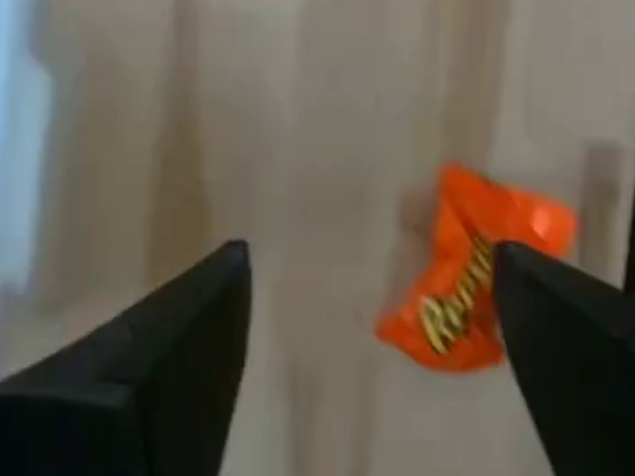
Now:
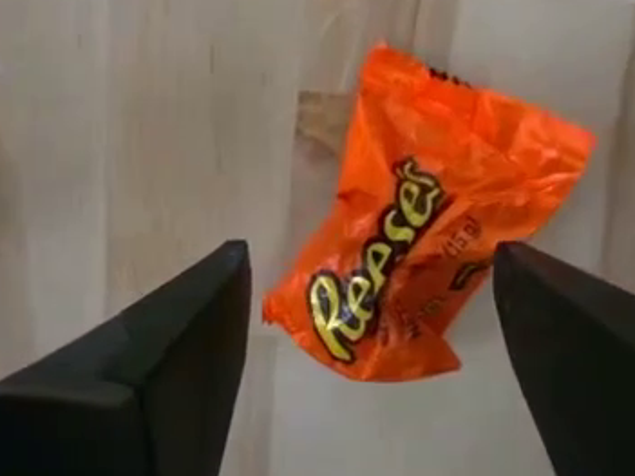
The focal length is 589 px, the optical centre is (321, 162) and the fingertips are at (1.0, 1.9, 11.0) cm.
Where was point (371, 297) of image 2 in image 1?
[463, 313]
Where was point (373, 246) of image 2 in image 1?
[462, 281]
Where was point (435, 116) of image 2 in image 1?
[488, 206]
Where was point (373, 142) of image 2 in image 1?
[456, 221]
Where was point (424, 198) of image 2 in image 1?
[488, 252]
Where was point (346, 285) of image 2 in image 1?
[447, 306]
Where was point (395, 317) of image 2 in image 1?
[476, 325]
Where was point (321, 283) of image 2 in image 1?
[429, 306]
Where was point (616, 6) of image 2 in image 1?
[577, 144]
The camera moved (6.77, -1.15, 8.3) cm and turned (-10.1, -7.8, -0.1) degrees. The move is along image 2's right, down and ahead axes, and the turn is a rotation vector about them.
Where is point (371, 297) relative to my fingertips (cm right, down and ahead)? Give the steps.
In image 1: (463, 313)
Lens distortion: small
Without the rotation = (463, 313) rotated by (10.1, 7.8, 0.1) degrees = (546, 210)
Parallax in x = 546 - 371 = 175 px
Pixels from centre = 546 - 321 = 225 px
Depth = (focal length * move right - pixels from centre * move ahead) / parallax = (589 * 6.77 - 225 * 8.3) / 175 = (3987.53 - 1867.5) / 175 = 2120.03 / 175 = 12.1 cm
Right of the camera = (x - centre x) * depth / focal length = (371 - 321) * 12.1 / 589 = 1.0 cm
Down from the camera = (y - centre y) * depth / focal length = (297 - 162) * 12.1 / 589 = 2.8 cm
Offset = (right, down, depth) - fingertips = (1.0, 2.8, 12.1) - (1.0, 1.9, 11.0) = (0.0, 0.9, 1.1) cm
Would closing now pinch that exact spot? maybe
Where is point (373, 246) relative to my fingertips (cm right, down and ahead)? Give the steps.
In image 1: (462, 281)
Lens distortion: small
Without the rotation = (462, 281) rotated by (10.1, 7.8, 0.1) degrees = (546, 179)
Parallax in x = 546 - 373 = 173 px
Pixels from centre = 546 - 321 = 225 px
Depth = (focal length * move right - pixels from centre * move ahead) / parallax = (589 * 6.77 - 225 * 8.3) / 173 = (3987.53 - 1867.5) / 173 = 2120.03 / 173 = 12.3 cm
Right of the camera = (x - centre x) * depth / focal length = (373 - 321) * 12.3 / 589 = 1.1 cm
Down from the camera = (y - centre y) * depth / focal length = (246 - 162) * 12.3 / 589 = 1.8 cm
Offset = (right, down, depth) - fingertips = (1.1, 1.8, 12.3) - (1.0, 1.9, 11.0) = (0.1, -0.1, 1.3) cm
Would closing now pinch that exact spot? maybe
